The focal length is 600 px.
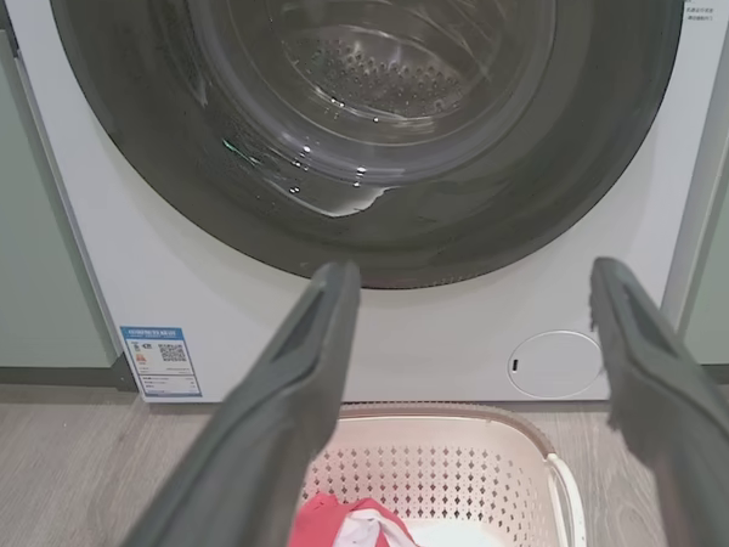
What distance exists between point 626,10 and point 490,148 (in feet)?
0.56

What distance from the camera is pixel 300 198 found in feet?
1.86

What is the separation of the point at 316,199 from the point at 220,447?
0.50 metres

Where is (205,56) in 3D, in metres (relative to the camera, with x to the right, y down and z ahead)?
(-0.134, -0.186, 0.533)

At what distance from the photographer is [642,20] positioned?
0.41 metres

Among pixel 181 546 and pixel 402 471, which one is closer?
pixel 181 546

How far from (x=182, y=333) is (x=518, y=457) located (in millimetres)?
389

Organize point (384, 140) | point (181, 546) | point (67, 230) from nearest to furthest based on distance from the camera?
1. point (181, 546)
2. point (384, 140)
3. point (67, 230)

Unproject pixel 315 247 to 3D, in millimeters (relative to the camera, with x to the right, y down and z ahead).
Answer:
(-44, -26, 584)

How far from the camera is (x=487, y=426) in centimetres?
56.9

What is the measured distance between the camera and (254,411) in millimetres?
83

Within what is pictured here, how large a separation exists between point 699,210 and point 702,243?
0.04 metres

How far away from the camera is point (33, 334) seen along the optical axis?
75.6 cm

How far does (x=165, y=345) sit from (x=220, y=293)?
106 millimetres

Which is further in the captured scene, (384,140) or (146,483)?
(146,483)

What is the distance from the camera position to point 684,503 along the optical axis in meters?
0.06

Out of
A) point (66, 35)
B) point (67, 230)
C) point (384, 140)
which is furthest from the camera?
point (67, 230)

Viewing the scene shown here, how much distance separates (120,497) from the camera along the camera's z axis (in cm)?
73.8

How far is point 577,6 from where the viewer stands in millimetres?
424

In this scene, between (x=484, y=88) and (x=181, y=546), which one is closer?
(x=181, y=546)

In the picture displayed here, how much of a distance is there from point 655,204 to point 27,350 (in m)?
0.71

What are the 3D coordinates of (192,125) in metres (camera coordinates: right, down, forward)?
(-0.145, -0.128, 0.543)

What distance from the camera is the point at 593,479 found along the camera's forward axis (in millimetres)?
667
